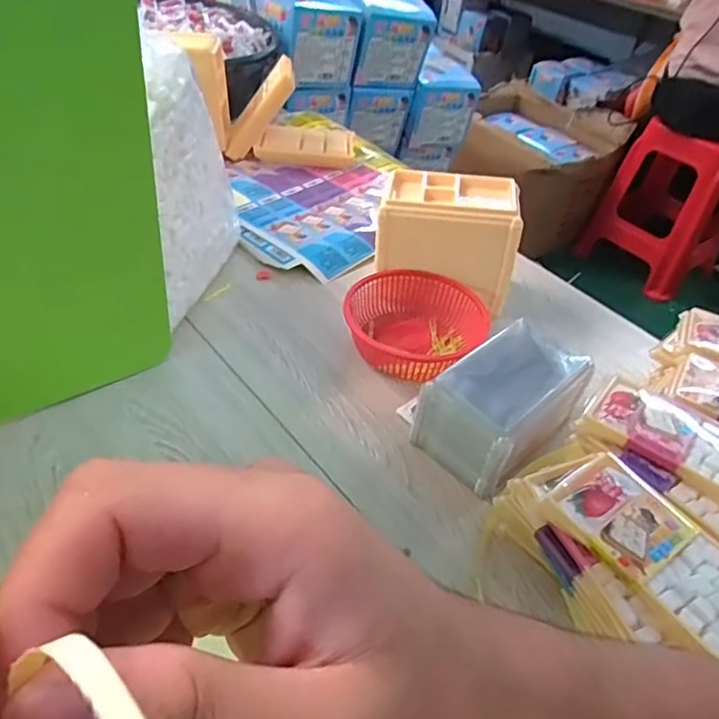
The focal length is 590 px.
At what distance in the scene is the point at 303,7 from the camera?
97.3cm

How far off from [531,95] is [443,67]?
1315mm

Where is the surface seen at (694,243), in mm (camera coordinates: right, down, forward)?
(1288, -447, 2270)

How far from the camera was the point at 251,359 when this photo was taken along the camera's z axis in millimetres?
546

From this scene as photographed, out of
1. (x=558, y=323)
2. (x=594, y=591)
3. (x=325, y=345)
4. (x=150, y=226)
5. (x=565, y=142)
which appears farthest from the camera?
(x=565, y=142)

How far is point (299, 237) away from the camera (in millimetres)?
692

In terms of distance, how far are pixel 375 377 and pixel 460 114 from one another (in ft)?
3.086

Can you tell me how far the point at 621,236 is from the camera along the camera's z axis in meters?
2.154

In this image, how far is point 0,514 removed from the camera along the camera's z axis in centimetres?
41.5

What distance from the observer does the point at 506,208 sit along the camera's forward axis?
0.574m

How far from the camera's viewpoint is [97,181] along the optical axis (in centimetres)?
43.6

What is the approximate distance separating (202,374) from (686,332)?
0.448 m

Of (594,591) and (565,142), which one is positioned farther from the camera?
(565,142)

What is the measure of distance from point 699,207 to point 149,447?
7.611 feet

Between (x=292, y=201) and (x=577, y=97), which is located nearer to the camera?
(x=292, y=201)

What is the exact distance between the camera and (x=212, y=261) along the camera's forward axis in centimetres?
59.2

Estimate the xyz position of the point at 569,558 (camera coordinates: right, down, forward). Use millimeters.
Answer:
(135, 127, 378)

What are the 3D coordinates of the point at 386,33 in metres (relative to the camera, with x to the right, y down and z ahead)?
(0.049, -0.601, 1.088)

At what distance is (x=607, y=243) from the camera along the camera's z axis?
2184 mm

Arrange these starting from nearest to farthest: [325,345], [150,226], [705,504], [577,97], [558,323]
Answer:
[705,504], [150,226], [325,345], [558,323], [577,97]

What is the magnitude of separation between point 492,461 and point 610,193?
6.583 feet

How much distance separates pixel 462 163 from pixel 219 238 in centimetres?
163.7
